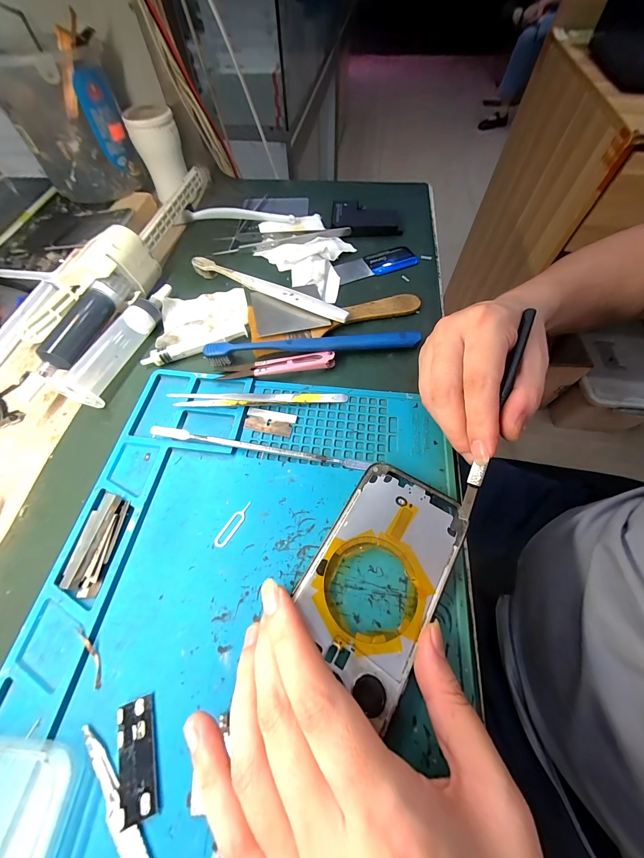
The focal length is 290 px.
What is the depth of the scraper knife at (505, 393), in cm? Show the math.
Edges: (532, 309), (461, 520)
Physical size across the view ≈ 13.9 cm
Size in pixels = √((532 − 461)² + (520 − 309)²) = 223 px
Depth = focal length × physical size / size in pixels = 290 × 13.9 / 223 = 18.1 cm
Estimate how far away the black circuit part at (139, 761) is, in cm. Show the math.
Edges: (134, 700), (140, 825)
Physical size across the view ≈ 6.0 cm
Size in pixels = √((140 − 134)² + (825 − 700)²) = 125 px
Depth = focal length × physical size / size in pixels = 290 × 6.0 / 125 = 13.9 cm
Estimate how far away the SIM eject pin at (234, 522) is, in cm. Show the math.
Edges: (250, 502), (216, 548)
Physical size across the view ≈ 3.8 cm
Size in pixels = √((250 − 216)² + (548 − 502)²) = 57 px
Depth = focal length × physical size / size in pixels = 290 × 3.8 / 57 = 19.3 cm
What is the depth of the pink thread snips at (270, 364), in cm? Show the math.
Edges: (220, 375), (336, 360)
Physical size across the view ≈ 10.0 cm
Size in pixels = √((336 − 220)² + (375 − 360)²) = 117 px
Depth = focal length × physical size / size in pixels = 290 × 10.0 / 117 = 24.8 cm
